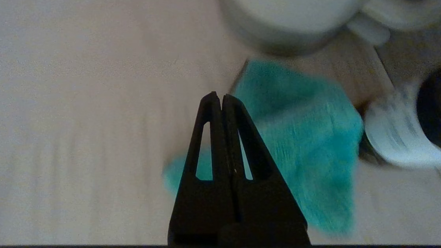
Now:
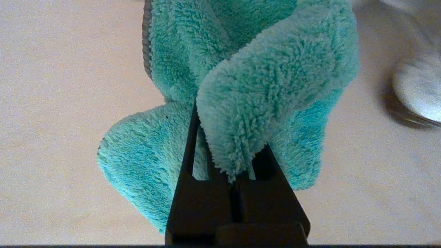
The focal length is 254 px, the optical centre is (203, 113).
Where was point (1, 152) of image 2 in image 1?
out of view
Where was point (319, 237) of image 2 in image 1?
out of view
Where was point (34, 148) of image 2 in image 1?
out of view
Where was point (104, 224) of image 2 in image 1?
out of view
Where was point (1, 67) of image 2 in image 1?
out of view
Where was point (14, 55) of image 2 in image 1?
out of view
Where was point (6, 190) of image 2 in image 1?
out of view
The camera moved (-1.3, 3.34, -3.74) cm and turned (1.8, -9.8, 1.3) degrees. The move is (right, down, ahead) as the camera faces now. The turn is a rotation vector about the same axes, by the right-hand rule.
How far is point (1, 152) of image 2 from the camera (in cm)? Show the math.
Same point in image 1: out of view, so can't triangulate
Estimated depth ≈ 30.1 cm
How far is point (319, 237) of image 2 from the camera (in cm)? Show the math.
Same point in image 1: out of view, so can't triangulate
Estimated depth ≈ 22.7 cm
